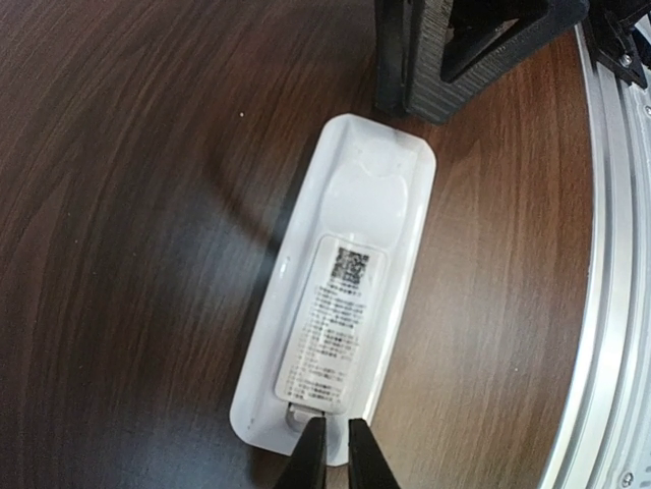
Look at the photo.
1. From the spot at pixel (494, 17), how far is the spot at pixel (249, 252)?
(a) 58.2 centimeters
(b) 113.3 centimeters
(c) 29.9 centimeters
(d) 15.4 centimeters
(d) 15.4 centimeters
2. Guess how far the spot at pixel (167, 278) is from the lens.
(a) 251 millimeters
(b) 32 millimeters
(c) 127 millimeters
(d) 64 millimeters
(c) 127 millimeters
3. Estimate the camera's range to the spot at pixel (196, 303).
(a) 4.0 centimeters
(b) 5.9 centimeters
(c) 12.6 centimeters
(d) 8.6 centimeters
(c) 12.6 centimeters
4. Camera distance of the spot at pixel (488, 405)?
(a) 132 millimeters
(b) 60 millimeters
(a) 132 millimeters
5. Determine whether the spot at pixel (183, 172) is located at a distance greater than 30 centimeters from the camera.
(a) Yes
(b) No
(b) No
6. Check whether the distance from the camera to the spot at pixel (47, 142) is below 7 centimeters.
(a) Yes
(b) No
(b) No
